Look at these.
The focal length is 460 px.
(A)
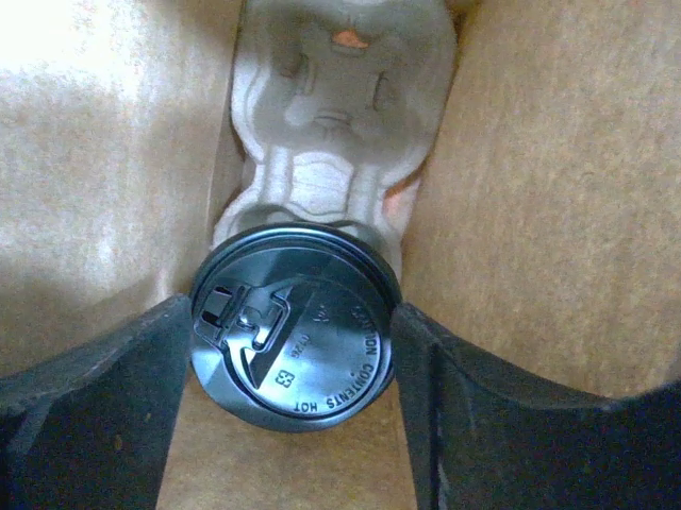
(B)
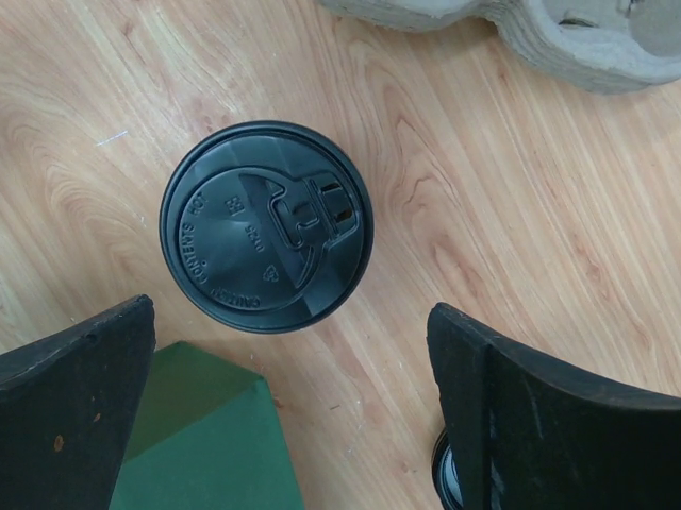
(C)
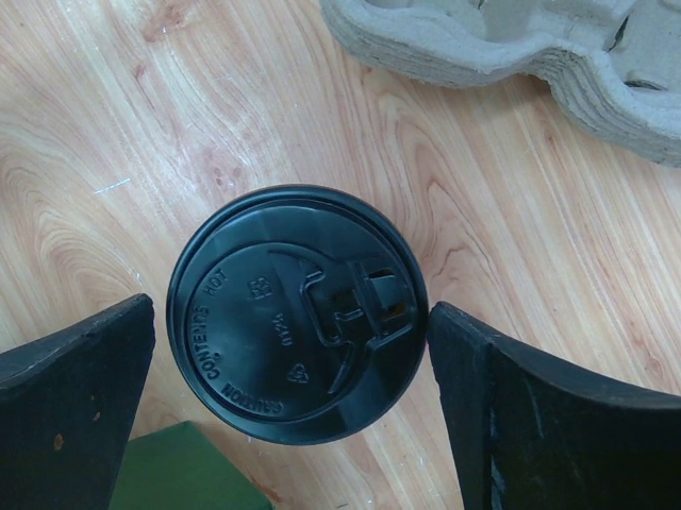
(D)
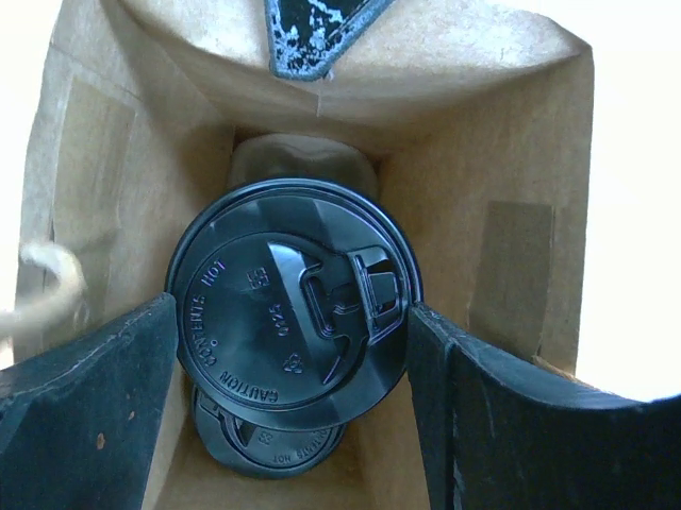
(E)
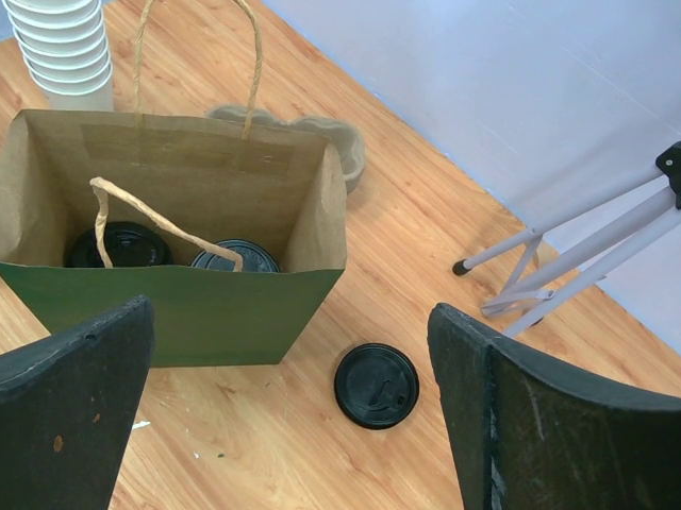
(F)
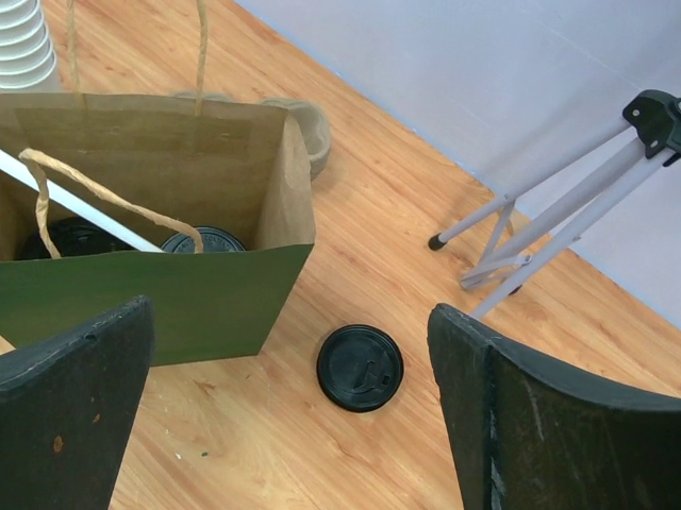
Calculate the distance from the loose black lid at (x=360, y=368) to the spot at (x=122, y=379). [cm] 40.4
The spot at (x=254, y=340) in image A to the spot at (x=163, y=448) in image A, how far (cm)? 5.8
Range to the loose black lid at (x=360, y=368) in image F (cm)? 50.5
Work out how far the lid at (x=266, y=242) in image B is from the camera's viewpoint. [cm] 18.0
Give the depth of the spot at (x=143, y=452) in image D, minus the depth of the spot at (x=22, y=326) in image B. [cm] -18.4
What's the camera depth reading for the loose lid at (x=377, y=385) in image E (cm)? 52.0
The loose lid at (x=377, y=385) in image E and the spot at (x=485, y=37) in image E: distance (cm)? 46.5
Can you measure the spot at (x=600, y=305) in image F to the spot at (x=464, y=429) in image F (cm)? 66.4
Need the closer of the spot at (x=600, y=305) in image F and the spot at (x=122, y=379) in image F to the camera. spot at (x=122, y=379) in image F
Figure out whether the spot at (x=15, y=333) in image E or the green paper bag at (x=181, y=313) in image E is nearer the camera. green paper bag at (x=181, y=313) in image E
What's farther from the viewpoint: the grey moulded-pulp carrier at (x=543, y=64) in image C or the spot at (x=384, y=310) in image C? grey moulded-pulp carrier at (x=543, y=64) in image C
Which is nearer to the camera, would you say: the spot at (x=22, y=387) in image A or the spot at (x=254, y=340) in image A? spot at (x=22, y=387) in image A
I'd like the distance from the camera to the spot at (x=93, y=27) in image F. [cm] 65.9
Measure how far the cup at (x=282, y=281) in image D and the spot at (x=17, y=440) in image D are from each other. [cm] 8.6
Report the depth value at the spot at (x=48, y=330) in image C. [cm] 26.2
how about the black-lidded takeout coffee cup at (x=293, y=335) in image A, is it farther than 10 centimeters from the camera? yes
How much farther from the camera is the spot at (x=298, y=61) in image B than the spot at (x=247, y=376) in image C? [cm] 14.1
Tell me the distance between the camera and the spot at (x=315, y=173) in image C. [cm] 25.6
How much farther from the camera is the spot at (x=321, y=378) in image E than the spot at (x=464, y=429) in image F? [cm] 41.7
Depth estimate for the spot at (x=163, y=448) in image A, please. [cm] 11.9
